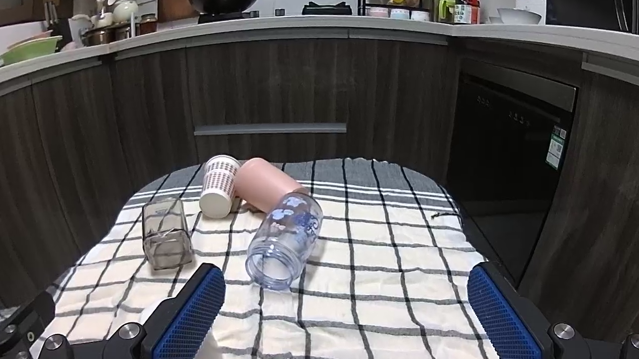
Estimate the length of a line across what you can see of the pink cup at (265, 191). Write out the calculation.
Actual size ≈ 6.8 cm
Opposite edges: (255, 207), (280, 170)
Apparent size = √((280 − 255)² + (207 − 170)²) = 45 px
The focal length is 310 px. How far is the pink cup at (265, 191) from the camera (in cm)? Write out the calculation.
Depth = focal length × actual size ÷ apparent size = 310 × 6.8 ÷ 45 = 46.8 cm
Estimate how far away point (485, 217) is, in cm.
87.6
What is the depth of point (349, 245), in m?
0.412
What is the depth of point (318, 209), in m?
0.396
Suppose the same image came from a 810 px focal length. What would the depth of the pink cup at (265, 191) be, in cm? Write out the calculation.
Depth = focal length × actual size ÷ apparent size = 810 × 6.8 ÷ 45 = 122.4 cm
